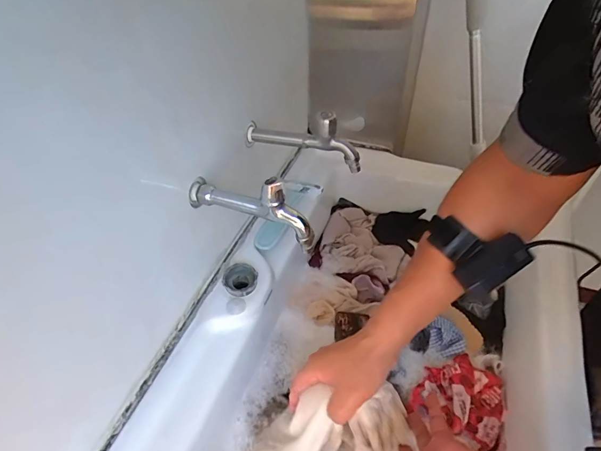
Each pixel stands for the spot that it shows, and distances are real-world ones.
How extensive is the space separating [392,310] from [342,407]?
4.39 inches

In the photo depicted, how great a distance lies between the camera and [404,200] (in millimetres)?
801

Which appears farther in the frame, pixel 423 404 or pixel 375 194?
pixel 375 194

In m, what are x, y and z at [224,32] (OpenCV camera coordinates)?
(-0.126, -0.319, 0.622)

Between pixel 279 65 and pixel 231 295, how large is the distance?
1.710ft

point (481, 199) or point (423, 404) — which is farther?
point (423, 404)

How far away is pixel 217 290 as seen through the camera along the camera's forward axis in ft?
1.812

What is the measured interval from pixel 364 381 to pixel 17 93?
0.466 m

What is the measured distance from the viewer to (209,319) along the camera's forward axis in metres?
0.524

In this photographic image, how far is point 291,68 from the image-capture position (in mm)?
845

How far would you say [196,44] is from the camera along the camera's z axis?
1.970ft

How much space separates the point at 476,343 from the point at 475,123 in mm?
496

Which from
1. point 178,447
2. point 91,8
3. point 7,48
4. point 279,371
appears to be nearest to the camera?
point 7,48

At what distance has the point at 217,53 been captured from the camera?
656 mm

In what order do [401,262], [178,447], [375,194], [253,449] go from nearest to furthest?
[178,447] → [253,449] → [401,262] → [375,194]

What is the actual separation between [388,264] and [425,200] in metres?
0.177

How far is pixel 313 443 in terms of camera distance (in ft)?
1.357

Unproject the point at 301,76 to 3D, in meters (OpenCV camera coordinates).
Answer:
(0.000, -0.345, 0.881)

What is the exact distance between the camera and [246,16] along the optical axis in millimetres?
638

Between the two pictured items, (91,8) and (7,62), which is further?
(91,8)

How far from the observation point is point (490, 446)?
0.496 m

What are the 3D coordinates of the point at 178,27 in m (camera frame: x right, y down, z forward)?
(-0.175, -0.284, 0.537)

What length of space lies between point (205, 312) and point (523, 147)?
1.409ft
